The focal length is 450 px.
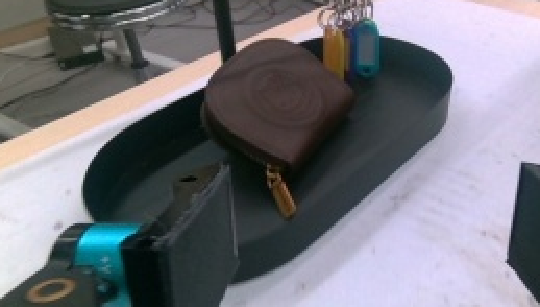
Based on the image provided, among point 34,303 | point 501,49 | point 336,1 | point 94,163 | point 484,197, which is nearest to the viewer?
point 34,303

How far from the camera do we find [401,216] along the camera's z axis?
0.27 meters

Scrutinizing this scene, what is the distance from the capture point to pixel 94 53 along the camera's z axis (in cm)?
204.5

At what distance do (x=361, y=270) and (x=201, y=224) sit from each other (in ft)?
0.57

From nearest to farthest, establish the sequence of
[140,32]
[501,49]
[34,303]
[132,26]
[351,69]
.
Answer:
[34,303]
[351,69]
[501,49]
[132,26]
[140,32]

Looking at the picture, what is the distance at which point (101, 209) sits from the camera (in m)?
0.29

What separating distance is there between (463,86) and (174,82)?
28.1 cm

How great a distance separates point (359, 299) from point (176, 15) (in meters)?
2.28

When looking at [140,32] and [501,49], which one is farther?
[140,32]

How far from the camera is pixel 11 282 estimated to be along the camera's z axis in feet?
0.88

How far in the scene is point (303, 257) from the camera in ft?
0.84

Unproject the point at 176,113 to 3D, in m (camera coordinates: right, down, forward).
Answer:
(-0.068, -0.029, 0.353)

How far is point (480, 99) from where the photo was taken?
36.9 centimetres

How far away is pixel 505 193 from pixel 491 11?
1.081ft

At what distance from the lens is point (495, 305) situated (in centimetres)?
21.1

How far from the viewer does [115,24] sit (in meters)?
1.04

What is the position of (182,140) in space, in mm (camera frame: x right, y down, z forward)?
(-64, -9, 356)

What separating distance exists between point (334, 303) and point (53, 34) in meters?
2.27

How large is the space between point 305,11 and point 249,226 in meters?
2.10

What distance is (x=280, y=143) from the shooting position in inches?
11.75

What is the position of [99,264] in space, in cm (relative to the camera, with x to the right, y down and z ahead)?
(-3.0, 2.0, 8.3)

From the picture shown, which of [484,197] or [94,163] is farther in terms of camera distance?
[94,163]

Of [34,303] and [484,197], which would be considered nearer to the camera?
[34,303]
